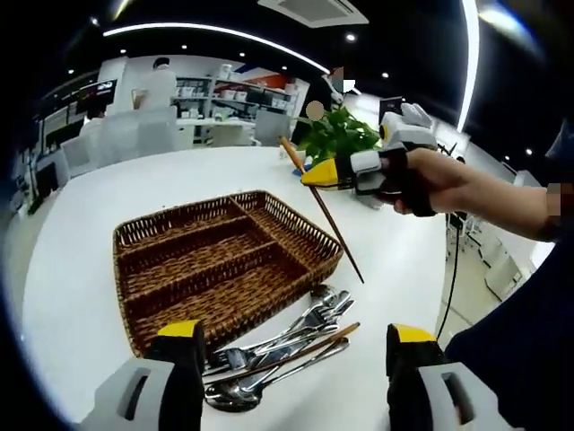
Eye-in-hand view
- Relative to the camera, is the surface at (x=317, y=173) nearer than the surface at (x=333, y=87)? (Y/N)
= Y.
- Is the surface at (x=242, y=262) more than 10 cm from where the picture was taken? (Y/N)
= Y.
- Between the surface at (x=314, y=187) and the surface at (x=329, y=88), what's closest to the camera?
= surface at (x=314, y=187)
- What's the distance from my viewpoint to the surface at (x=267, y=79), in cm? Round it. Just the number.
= 384
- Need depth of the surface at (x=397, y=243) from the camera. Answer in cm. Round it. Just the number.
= 52
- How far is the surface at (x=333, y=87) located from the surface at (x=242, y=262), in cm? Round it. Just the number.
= 160
